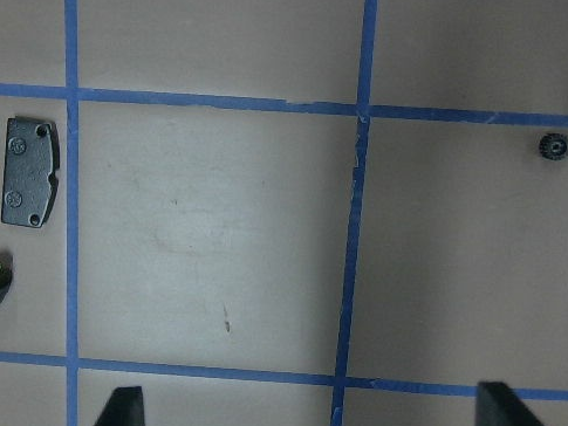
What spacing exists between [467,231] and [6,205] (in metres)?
0.387

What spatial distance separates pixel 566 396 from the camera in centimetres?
49.1

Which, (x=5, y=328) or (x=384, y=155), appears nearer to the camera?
(x=384, y=155)

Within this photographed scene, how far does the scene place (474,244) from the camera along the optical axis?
1.522 feet

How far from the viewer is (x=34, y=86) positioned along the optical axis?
17.22 inches

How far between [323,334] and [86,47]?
313mm

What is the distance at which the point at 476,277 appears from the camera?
0.470 metres

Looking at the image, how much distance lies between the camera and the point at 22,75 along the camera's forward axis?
1.429ft

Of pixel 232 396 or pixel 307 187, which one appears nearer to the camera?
pixel 307 187

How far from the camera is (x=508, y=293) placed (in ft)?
1.551

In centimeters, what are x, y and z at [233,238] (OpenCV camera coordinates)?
(-4.3, 2.1, 46.3)

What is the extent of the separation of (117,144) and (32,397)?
0.248m

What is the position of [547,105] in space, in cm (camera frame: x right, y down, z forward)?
(21.1, -8.6, 44.2)

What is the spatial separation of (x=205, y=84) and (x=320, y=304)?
0.210 meters

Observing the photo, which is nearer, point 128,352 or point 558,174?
point 558,174

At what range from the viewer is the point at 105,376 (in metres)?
0.487

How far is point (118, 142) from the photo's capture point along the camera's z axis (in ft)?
1.465

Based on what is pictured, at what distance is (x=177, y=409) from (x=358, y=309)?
0.188 metres

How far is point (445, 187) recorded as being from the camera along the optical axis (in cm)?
45.5

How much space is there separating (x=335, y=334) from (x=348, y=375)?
4.0cm

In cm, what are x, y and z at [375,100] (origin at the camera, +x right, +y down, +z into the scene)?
(7.4, -9.1, 44.0)
